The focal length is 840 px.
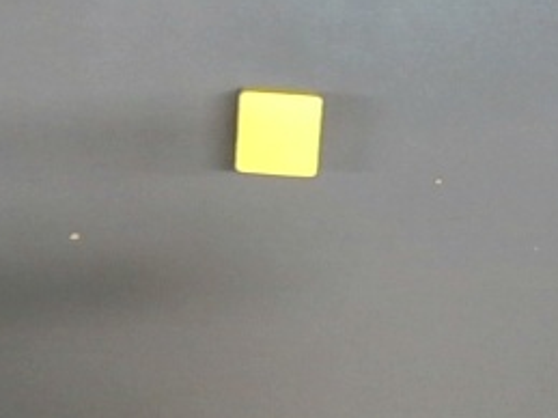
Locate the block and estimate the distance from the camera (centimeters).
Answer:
[281, 134], 51.6 centimeters

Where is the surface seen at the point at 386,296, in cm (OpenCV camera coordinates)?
(7.3, 6.0, 57.3)

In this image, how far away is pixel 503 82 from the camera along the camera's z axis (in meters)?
0.545

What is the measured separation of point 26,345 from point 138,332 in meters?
0.079

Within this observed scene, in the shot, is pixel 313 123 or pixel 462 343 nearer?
pixel 313 123

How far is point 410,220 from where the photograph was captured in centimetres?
56.3

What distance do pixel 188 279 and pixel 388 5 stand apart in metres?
0.224

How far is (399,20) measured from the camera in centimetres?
53.6

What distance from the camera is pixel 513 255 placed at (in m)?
0.569

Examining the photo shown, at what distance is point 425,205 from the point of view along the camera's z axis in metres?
0.561

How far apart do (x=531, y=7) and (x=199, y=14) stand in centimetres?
21.2

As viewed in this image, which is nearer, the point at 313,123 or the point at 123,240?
the point at 313,123

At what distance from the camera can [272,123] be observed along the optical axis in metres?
0.515

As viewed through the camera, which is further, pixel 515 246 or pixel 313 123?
pixel 515 246

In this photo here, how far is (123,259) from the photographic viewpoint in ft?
1.854

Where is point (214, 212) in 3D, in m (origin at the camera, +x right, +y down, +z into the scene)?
(-0.044, 0.002, 0.560)

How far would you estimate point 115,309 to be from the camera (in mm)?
572

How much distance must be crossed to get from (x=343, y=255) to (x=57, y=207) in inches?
7.71
